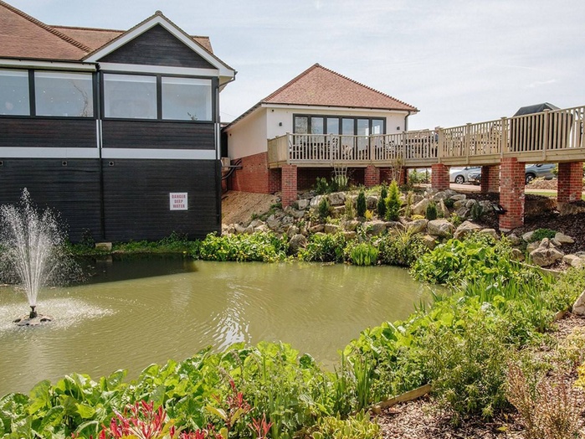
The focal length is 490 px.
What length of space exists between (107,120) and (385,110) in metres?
11.7

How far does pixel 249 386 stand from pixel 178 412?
604mm

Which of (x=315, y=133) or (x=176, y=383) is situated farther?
(x=315, y=133)

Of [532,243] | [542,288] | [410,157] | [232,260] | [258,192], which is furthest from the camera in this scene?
[258,192]

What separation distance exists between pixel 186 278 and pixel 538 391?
982 cm

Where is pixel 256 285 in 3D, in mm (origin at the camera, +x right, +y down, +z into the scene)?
(-841, 1539, 11390)

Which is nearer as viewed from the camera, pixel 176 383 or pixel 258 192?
pixel 176 383

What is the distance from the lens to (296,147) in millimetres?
18610

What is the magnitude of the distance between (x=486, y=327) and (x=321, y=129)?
1720 centimetres

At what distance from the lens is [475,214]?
13.9 m

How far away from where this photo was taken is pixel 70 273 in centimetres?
1310

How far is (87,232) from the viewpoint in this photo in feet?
52.3

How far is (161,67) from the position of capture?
15956mm

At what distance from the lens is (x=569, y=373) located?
4568mm

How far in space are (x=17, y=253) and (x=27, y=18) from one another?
329 inches

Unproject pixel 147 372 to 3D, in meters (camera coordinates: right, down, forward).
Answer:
(-1.43, 1.51, 4.82)

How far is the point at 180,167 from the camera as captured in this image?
16547 mm

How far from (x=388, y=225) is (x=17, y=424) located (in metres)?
12.3

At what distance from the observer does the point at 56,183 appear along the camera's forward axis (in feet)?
51.4

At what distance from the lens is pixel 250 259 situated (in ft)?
49.1

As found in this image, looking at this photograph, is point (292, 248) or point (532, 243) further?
point (292, 248)

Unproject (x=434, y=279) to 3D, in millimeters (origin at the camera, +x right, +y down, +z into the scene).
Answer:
(3358, 1411, 11370)

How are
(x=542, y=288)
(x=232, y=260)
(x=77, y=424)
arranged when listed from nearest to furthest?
(x=77, y=424)
(x=542, y=288)
(x=232, y=260)
